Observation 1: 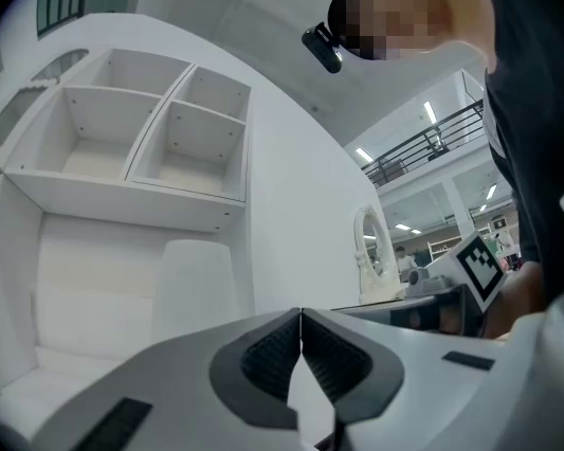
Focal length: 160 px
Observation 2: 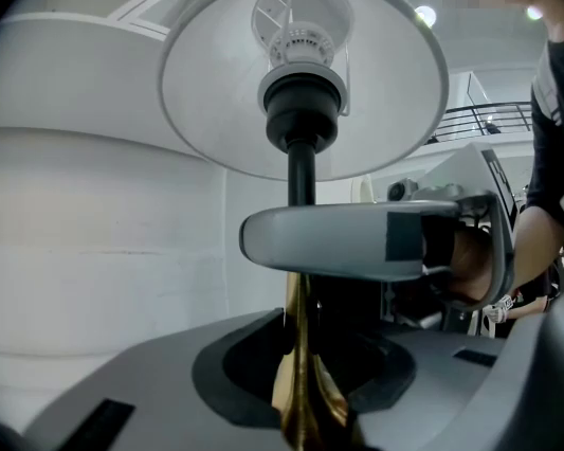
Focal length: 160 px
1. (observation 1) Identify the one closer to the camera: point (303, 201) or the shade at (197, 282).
shade at (197, 282)
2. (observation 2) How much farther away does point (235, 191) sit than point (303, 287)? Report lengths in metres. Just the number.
0.290
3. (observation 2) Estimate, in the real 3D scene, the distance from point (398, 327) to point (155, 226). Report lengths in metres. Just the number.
0.383
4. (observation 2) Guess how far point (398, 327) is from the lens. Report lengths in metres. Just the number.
0.058
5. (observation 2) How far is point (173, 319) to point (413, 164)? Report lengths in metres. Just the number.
4.233
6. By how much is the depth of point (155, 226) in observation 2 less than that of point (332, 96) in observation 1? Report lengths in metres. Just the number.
3.669
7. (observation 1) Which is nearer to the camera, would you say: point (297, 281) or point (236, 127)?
point (236, 127)
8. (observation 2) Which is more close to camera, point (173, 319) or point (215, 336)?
point (215, 336)
